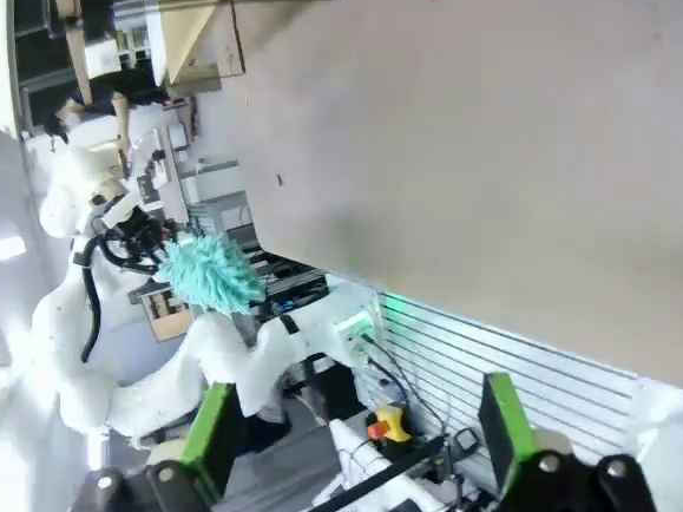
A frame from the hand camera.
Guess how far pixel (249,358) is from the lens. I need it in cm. ~86.9 cm.
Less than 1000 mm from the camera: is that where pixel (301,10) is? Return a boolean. True
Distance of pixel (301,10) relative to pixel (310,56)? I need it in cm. ~7.8 cm.
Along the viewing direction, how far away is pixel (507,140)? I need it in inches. ~13.9 in.
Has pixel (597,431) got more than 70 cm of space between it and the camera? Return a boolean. False
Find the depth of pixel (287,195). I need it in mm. ~836 mm.
